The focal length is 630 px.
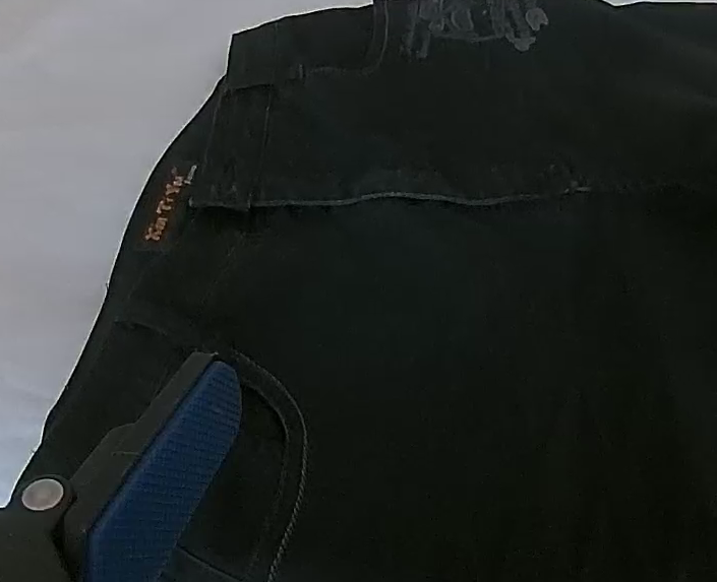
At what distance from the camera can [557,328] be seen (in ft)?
0.638

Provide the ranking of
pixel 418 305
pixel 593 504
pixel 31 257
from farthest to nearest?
1. pixel 31 257
2. pixel 418 305
3. pixel 593 504

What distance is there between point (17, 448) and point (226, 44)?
291 mm

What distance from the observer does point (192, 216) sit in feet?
0.860

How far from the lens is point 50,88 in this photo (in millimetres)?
423

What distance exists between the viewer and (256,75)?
12.52 inches

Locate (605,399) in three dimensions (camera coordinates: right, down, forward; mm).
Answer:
(71, 34, 174)

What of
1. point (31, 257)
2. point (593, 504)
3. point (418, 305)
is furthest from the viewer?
point (31, 257)

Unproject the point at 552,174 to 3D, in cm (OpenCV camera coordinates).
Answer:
(7.6, -4.6, 23.5)

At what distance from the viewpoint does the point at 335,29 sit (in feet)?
1.093

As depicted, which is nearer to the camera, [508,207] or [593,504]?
[593,504]

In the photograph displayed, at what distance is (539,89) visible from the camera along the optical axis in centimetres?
27.1

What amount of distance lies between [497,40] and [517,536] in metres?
0.252

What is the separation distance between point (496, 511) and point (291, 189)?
156mm

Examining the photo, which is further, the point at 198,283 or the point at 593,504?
the point at 198,283

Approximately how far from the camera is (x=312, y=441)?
0.187 meters

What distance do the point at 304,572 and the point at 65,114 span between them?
1.153 feet

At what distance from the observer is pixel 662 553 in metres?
0.140

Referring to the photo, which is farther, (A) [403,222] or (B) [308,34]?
(B) [308,34]

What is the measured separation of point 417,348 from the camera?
201 millimetres

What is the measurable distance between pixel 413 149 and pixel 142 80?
0.230m

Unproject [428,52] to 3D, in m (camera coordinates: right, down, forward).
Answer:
(0.034, -0.123, 0.307)

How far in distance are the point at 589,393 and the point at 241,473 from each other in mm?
107
